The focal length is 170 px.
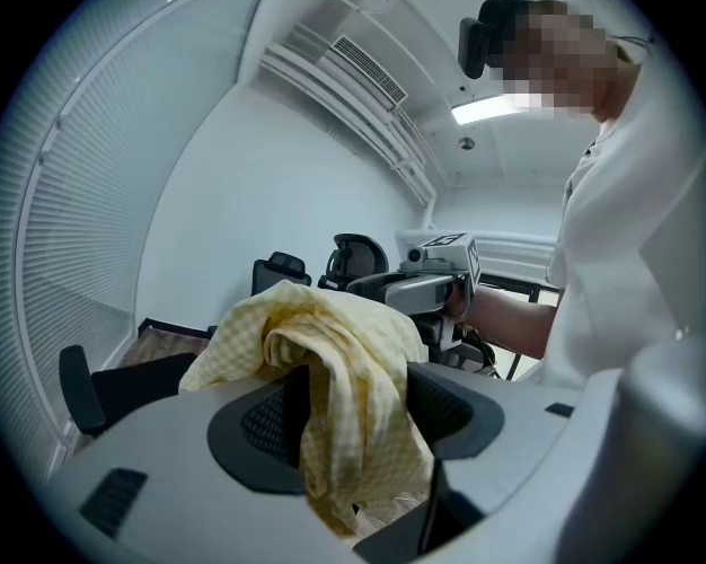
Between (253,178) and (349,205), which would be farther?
(349,205)

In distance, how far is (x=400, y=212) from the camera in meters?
2.678

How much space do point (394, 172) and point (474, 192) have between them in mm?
1327

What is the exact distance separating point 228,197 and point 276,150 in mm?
703

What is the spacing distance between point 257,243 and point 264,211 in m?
0.320

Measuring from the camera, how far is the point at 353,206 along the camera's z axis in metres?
2.120

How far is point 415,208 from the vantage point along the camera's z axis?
2.893m

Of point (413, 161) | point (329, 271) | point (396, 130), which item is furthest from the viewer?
point (413, 161)

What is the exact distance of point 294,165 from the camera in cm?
157.9

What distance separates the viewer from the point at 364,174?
6.973 feet

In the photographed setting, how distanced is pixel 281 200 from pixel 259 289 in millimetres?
943

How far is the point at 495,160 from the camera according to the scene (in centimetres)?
171.6

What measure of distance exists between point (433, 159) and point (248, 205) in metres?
2.490

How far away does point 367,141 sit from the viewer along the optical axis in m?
1.750

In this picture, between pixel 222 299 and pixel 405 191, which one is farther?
pixel 405 191

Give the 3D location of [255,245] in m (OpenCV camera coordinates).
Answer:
(-0.953, -0.360, 1.525)

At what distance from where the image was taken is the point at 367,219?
2.289 m

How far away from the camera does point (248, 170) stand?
1.318 meters

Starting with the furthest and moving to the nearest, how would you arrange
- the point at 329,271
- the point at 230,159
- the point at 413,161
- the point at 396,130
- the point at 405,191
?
1. the point at 405,191
2. the point at 413,161
3. the point at 396,130
4. the point at 230,159
5. the point at 329,271

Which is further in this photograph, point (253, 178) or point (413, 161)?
point (413, 161)

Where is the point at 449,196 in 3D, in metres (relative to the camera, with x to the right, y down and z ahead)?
(1.622, -1.448, 2.480)

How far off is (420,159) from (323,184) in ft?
4.668

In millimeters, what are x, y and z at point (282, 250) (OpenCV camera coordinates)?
(-738, -326, 1704)
